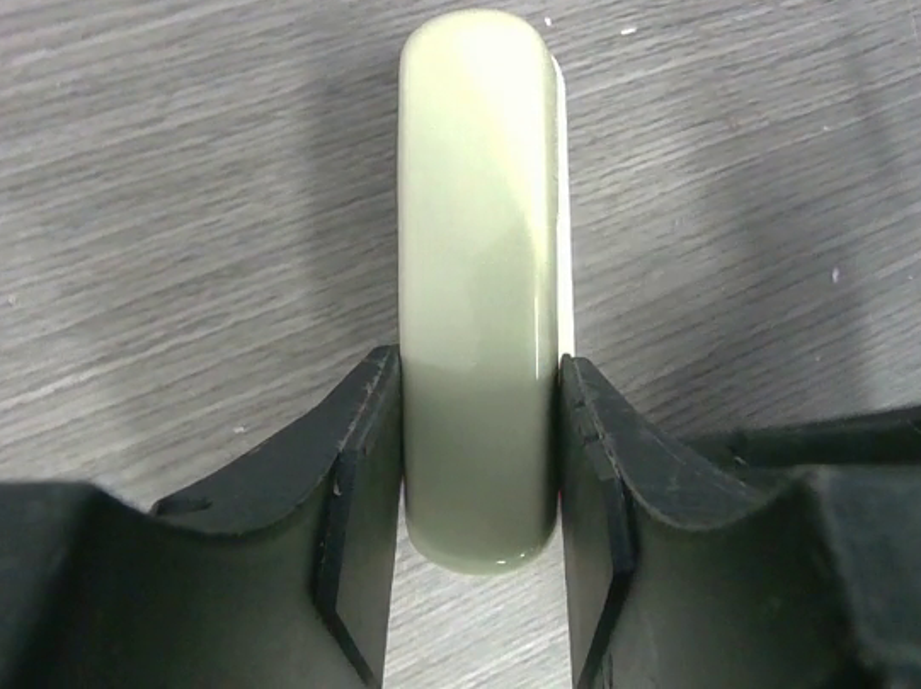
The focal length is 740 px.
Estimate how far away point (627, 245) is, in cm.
19.1
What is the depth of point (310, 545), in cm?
7.0
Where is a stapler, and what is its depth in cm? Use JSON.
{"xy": [480, 281], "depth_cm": 13.3}
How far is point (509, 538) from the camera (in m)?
0.132
